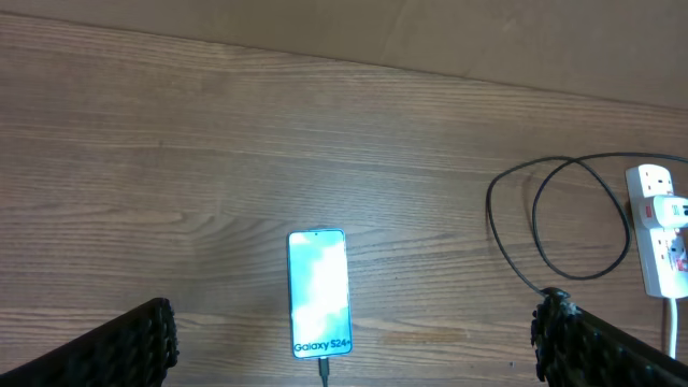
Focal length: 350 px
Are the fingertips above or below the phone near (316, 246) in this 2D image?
below
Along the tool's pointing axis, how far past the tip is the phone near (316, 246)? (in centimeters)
31.6
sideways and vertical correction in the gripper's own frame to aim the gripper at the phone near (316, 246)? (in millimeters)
left by 38, down by 194
